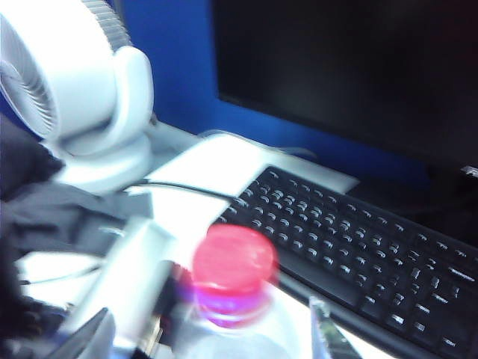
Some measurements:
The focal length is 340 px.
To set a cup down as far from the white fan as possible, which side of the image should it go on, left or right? right
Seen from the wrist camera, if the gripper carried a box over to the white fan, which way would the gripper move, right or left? left
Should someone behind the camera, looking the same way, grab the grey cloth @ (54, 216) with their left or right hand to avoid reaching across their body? left
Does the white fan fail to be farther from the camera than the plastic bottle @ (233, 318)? no
